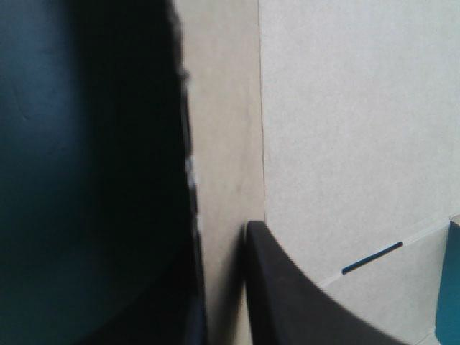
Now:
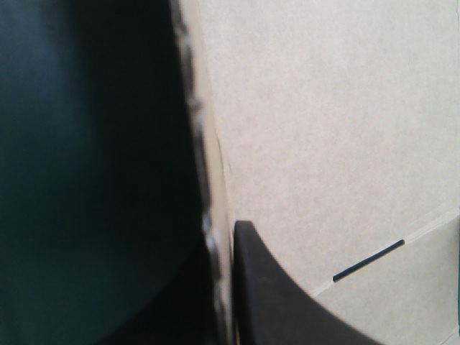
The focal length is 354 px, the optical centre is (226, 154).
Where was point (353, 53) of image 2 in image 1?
[378, 66]
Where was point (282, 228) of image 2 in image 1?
[305, 218]
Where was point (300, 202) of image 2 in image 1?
[322, 196]
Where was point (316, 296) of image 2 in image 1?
[326, 286]
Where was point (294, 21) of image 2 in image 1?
[335, 31]
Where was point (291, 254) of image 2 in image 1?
[310, 244]
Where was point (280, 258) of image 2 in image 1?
[301, 246]
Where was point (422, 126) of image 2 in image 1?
[426, 139]
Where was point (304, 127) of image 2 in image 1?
[333, 127]
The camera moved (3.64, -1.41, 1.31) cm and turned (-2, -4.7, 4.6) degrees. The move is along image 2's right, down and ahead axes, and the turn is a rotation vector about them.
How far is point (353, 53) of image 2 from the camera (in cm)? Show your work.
Same point in image 1: (378, 66)
Lens distortion: small
Without the rotation = (378, 66) rotated by (2, 4.7, -4.6) degrees = (407, 35)
Parallax in x = 407 − 353 = 54 px
Pixels from centre = 407 − 226 = 181 px
Depth = (focal length × move right − pixels from centre × move ahead) / parallax = (354 × 3.64 − 181 × 1.31) / 54 = (1288.56 − 237.11) / 54 = 1051.45 / 54 = 19.5 cm
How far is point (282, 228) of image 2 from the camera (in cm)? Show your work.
Same point in image 1: (305, 218)
Lens distortion: small
Without the rotation = (305, 218) rotated by (2, 4.7, -4.6) degrees = (340, 199)
Parallax in x = 340 − 282 = 58 px
Pixels from centre = 340 − 226 = 114 px
Depth = (focal length × move right − pixels from centre × move ahead) / parallax = (354 × 3.64 − 114 × 1.31) / 58 = (1288.56 − 149.34) / 58 = 1139.22 / 58 = 19.6 cm
